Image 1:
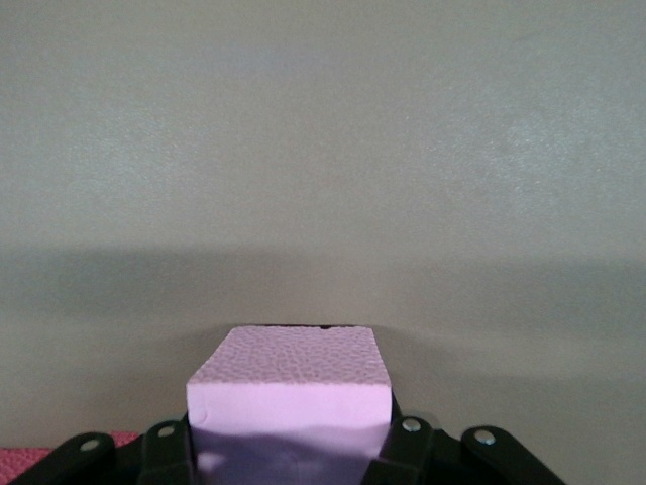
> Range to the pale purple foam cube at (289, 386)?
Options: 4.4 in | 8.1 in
4.4 in
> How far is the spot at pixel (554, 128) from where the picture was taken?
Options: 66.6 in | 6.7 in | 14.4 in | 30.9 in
6.7 in
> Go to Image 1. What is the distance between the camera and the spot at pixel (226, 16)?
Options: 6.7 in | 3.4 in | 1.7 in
6.7 in
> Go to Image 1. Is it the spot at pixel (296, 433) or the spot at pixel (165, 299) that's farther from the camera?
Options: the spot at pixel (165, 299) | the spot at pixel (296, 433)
the spot at pixel (165, 299)
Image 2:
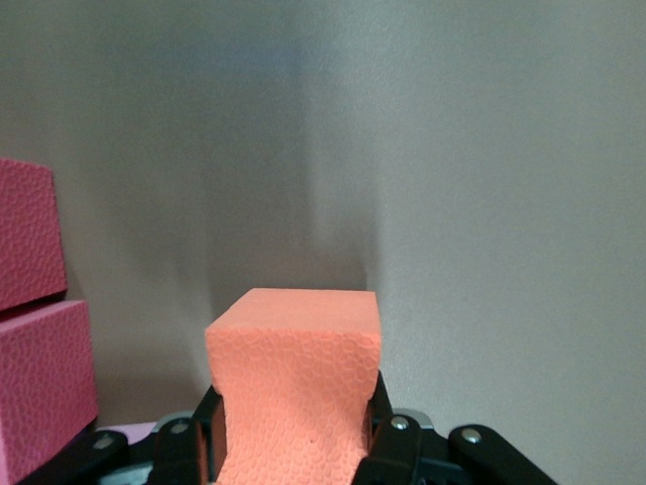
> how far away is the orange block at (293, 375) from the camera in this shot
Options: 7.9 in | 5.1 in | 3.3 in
5.1 in
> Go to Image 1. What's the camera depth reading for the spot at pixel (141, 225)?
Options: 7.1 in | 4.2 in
7.1 in
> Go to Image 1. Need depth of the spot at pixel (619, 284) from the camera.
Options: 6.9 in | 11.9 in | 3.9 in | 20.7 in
6.9 in
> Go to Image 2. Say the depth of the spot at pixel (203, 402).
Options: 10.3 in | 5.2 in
5.2 in
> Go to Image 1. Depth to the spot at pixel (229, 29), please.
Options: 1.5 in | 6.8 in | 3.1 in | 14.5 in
6.8 in
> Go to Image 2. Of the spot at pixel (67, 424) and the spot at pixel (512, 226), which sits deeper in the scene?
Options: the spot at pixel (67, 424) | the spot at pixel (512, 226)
the spot at pixel (512, 226)
